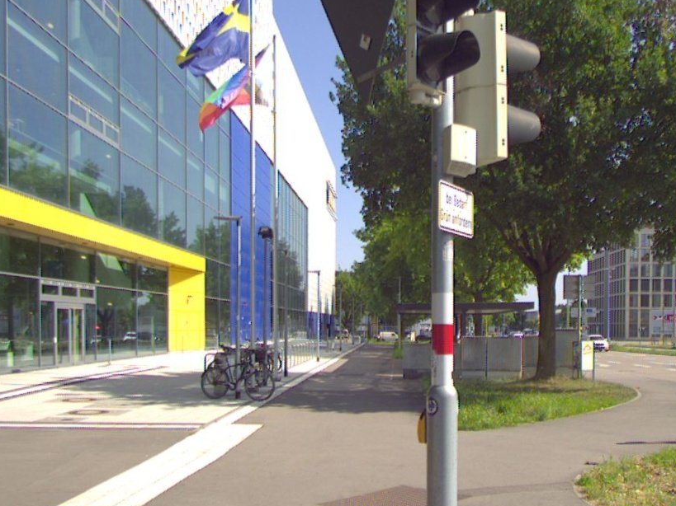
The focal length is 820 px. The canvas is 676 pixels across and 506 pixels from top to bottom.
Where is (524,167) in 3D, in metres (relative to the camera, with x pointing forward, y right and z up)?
(17.56, 3.95, 1.71)

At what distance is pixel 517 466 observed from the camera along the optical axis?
917 cm

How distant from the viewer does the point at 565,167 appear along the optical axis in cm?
2019

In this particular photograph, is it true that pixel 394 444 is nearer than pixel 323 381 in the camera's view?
Yes

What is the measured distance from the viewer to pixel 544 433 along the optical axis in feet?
41.0

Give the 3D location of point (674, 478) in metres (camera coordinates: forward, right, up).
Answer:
(8.16, 3.45, -2.22)

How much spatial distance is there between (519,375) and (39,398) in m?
15.1

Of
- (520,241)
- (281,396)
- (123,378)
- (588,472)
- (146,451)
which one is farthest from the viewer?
(520,241)

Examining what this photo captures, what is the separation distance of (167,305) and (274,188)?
1949 cm

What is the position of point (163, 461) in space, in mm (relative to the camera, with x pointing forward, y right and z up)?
(10280, -2224, -2557)

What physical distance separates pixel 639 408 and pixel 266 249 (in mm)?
11375

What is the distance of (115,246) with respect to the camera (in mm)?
32148

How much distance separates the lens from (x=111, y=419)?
48.2 ft

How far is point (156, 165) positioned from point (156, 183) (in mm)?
800

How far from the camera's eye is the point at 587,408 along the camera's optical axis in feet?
50.5

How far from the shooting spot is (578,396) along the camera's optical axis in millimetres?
16976

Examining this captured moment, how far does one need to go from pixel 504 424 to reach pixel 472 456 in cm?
401

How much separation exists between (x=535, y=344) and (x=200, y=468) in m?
18.8

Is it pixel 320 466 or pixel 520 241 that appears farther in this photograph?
pixel 520 241

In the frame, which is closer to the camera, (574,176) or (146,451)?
(146,451)

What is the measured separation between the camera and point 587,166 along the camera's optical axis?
19.4 meters

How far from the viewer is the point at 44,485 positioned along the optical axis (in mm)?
8772

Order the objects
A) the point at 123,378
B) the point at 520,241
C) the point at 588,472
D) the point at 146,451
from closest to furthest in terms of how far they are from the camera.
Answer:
the point at 588,472, the point at 146,451, the point at 123,378, the point at 520,241
